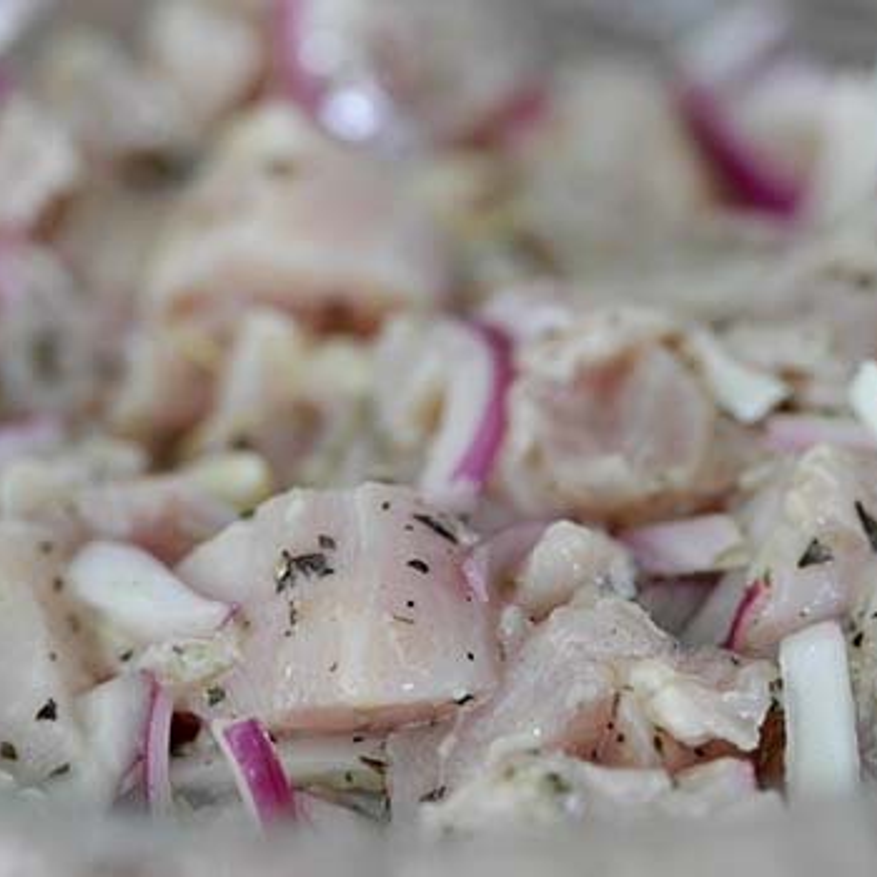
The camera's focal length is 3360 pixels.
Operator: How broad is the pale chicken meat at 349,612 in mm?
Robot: 32
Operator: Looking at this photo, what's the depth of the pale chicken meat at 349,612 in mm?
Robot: 322
